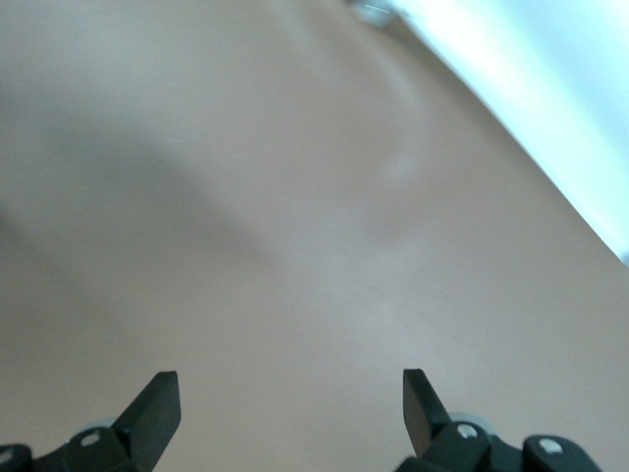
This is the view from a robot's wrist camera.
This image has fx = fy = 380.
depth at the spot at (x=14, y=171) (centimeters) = 37.2
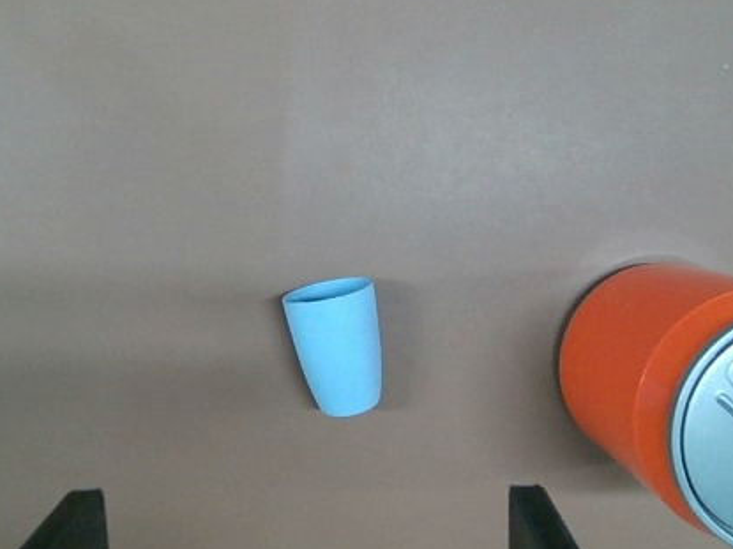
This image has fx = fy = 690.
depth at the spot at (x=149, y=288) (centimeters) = 60.7
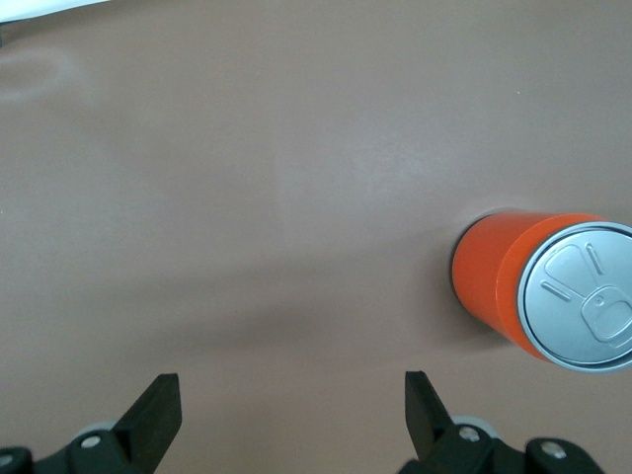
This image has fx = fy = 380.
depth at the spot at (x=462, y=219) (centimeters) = 59.6
